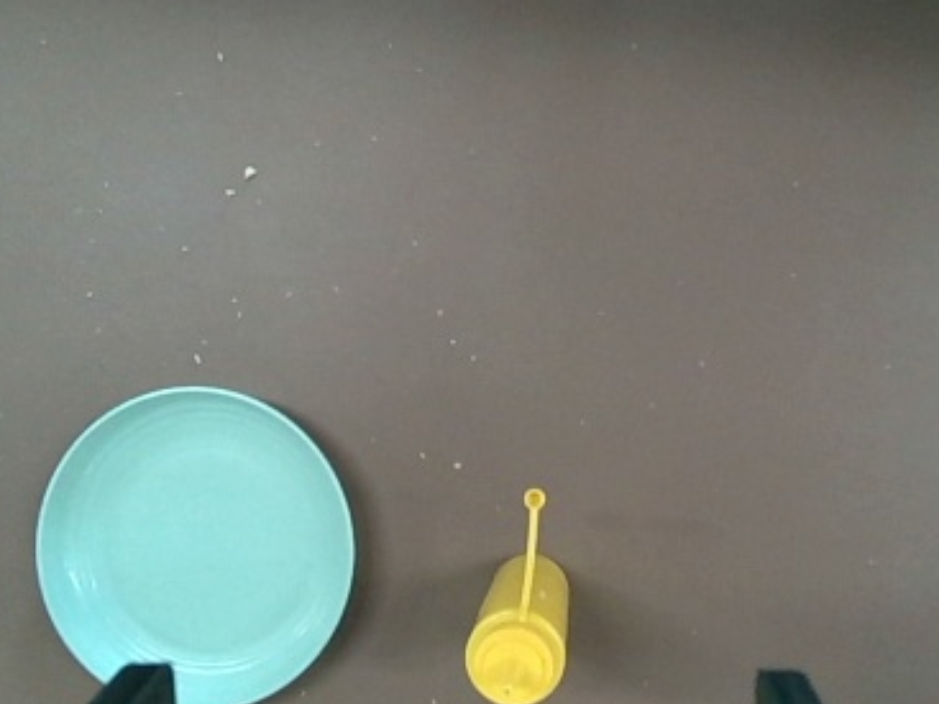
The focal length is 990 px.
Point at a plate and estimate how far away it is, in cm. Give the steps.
Position in the image: (195, 526)
Edges: (47, 489), (343, 603)
Size in the image = sqrt((343 - 47)**2 + (603 - 489)**2) = 317 px
Real size ~ 19.7 cm
Distance = focal length * real size / size in the image = 990 * 19.7 / 317 = 61.5 cm
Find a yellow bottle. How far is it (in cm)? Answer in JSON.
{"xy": [520, 636], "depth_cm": 46.7}
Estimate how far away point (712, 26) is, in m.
0.620
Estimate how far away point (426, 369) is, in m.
0.622
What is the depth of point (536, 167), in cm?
62.2
